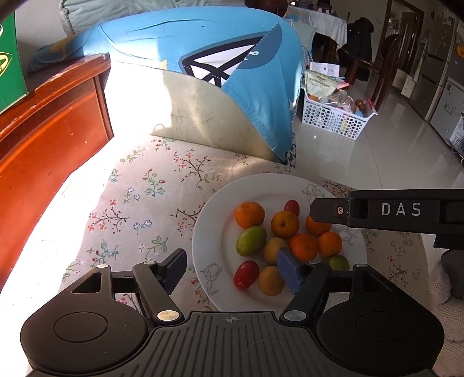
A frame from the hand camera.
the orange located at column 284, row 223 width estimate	0.030 metres
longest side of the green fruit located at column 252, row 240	0.035 metres
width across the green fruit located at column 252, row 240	0.025 metres
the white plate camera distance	0.233 metres
